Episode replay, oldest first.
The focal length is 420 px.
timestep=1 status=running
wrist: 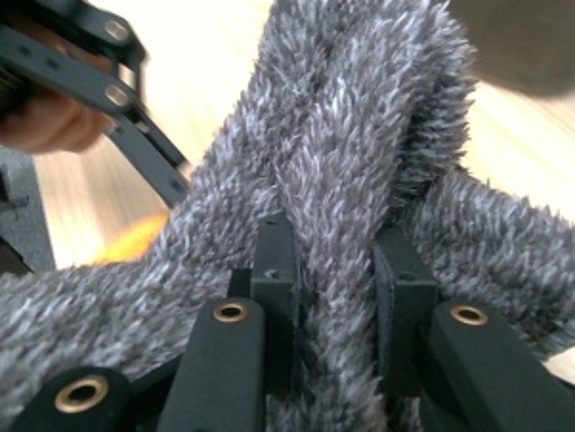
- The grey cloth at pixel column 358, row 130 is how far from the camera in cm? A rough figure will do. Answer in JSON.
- {"estimate_cm": 8}
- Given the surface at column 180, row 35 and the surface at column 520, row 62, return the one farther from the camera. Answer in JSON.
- {"estimate": "surface at column 180, row 35"}
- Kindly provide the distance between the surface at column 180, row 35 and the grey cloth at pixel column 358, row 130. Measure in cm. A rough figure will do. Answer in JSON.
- {"estimate_cm": 35}
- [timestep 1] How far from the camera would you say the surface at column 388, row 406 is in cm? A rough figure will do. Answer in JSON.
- {"estimate_cm": 8}
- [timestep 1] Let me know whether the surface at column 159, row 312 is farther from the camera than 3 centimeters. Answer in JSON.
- {"estimate": true}
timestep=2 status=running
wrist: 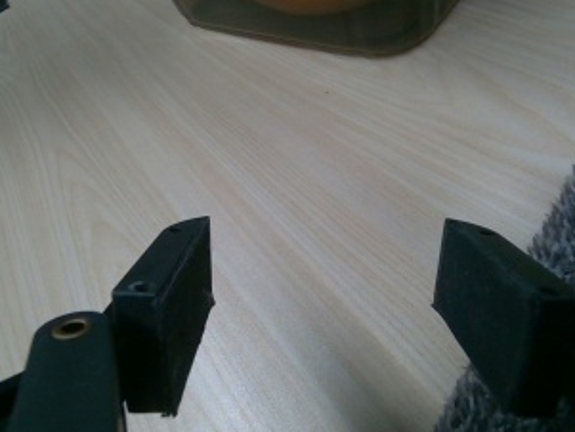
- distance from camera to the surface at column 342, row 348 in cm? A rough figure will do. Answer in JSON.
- {"estimate_cm": 14}
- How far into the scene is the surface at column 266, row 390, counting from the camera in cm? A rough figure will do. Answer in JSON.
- {"estimate_cm": 14}
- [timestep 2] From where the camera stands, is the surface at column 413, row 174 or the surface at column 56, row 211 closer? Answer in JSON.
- {"estimate": "surface at column 413, row 174"}
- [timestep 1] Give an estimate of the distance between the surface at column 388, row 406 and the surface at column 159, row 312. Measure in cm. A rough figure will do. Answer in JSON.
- {"estimate_cm": 5}
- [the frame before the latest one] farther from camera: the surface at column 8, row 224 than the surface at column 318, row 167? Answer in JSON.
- {"estimate": true}
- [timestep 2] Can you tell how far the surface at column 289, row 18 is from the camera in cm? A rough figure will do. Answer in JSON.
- {"estimate_cm": 24}
